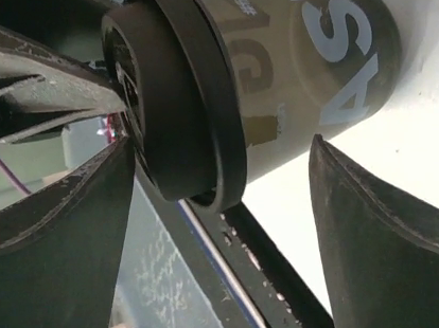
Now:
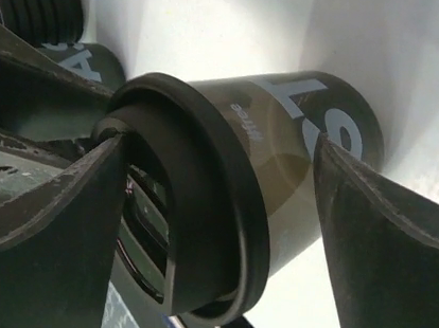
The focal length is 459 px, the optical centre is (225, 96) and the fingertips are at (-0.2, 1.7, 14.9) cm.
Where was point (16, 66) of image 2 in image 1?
out of view
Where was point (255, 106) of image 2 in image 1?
out of view
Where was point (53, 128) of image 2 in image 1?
[84, 47]
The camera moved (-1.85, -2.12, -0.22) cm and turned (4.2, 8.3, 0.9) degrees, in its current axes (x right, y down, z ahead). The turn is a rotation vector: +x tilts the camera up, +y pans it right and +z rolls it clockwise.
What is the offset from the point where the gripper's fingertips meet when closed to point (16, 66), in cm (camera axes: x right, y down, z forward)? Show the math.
Same point in image 1: out of view, so can't triangulate
Estimated depth ≈ 18.6 cm
Right of the camera = (x − centre x) × depth ÷ focal length = (16 − 225) × 18.6 ÷ 459 = -8.5 cm
Down from the camera = (y − centre y) × depth ÷ focal length = (66 − 96) × 18.6 ÷ 459 = -1.2 cm
From the fingertips = (right, down, depth) − fingertips = (-8.5, -1.2, 18.6) − (-0.2, 1.7, 14.9) = (-8.3, -2.9, 3.7) cm
Between the fingers? no
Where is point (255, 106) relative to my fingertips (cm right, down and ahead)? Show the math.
Same point in image 1: out of view, so can't triangulate
Estimated depth ≈ 14.8 cm
Right of the camera = (x − centre x) × depth ÷ focal length = (255 − 225) × 14.8 ÷ 459 = 1.0 cm
Down from the camera = (y − centre y) × depth ÷ focal length = (106 − 96) × 14.8 ÷ 459 = 0.3 cm
From the fingertips = (right, down, depth) − fingertips = (1.0, 0.3, 14.8) − (-0.2, 1.7, 14.9) = (1.2, -1.4, -0.1) cm
Between the fingers? maybe
